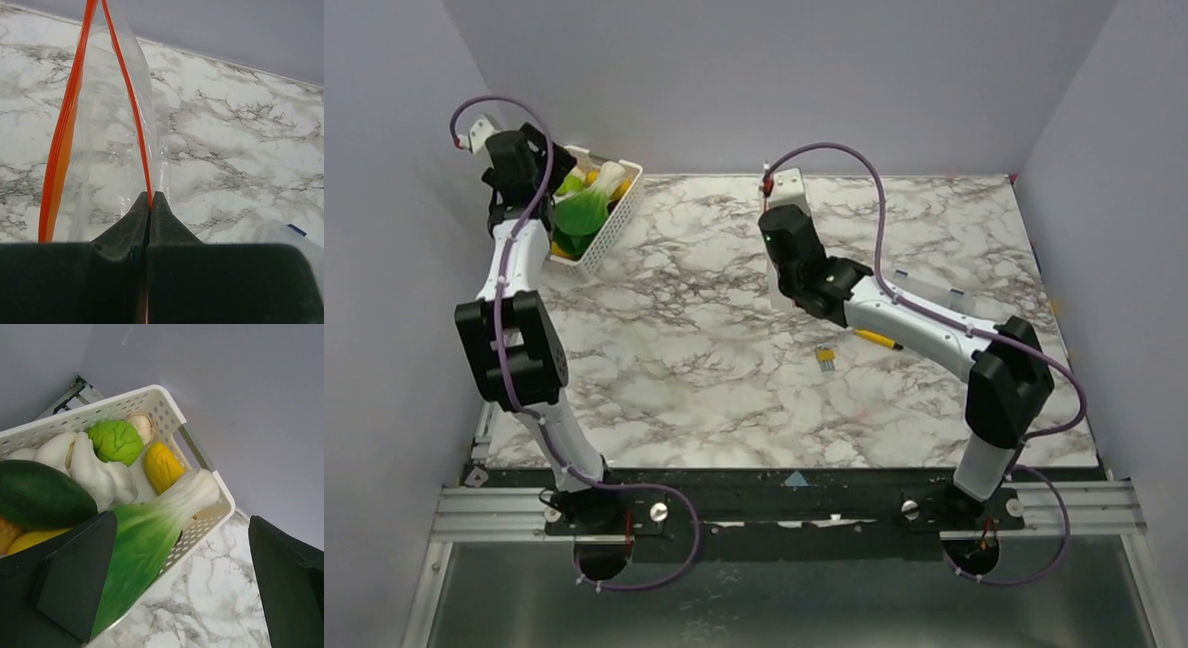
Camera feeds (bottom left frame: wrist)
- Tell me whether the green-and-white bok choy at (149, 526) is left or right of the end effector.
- Left.
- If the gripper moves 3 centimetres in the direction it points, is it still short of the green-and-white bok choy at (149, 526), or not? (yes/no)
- Yes.
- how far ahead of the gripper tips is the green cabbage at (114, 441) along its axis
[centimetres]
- About 17.0 centimetres.
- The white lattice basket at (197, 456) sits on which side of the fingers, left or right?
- Right.
